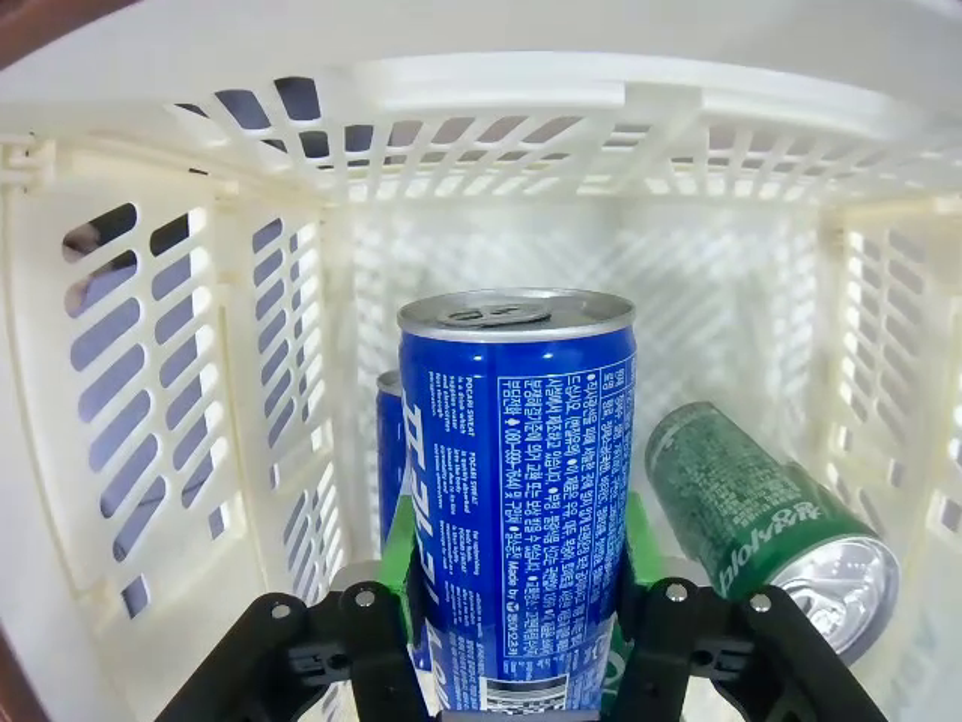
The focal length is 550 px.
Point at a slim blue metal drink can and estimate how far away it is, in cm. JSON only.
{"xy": [514, 497], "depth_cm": 10.2}
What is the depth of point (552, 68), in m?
0.084
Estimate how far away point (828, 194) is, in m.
0.177
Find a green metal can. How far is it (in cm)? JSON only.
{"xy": [767, 512], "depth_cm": 13.1}
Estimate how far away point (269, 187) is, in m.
0.166
